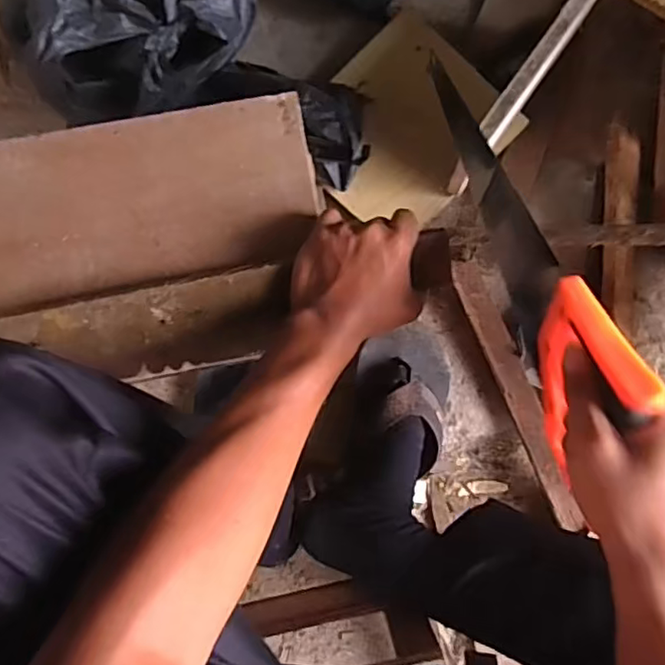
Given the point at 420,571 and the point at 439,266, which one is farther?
the point at 420,571

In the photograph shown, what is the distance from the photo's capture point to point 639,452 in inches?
12.83

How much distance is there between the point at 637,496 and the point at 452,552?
10.65 inches

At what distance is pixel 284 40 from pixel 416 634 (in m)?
0.698

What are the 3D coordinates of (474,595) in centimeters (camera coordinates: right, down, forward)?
(13.0, 24.0, 54.8)

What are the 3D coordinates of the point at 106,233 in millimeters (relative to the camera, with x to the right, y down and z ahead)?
(-194, -85, 495)

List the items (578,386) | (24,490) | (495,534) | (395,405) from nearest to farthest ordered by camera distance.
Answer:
1. (24,490)
2. (578,386)
3. (495,534)
4. (395,405)

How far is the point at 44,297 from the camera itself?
49.1 cm

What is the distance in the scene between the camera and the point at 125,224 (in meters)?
0.493

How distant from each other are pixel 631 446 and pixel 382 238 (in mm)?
210

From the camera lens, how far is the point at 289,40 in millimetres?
738

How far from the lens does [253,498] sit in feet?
1.067

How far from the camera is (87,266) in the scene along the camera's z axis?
496 millimetres

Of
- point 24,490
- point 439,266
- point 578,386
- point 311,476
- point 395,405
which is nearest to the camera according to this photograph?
point 24,490

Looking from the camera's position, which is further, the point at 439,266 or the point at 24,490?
the point at 439,266

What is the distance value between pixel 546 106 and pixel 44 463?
0.674 m

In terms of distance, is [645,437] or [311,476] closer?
[645,437]

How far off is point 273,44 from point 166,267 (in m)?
0.399

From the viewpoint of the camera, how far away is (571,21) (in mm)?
533

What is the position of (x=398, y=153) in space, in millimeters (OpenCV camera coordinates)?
(76, -208, 668)

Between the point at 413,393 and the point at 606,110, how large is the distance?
426 millimetres

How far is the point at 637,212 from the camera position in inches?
26.73

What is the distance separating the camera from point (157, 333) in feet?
1.528
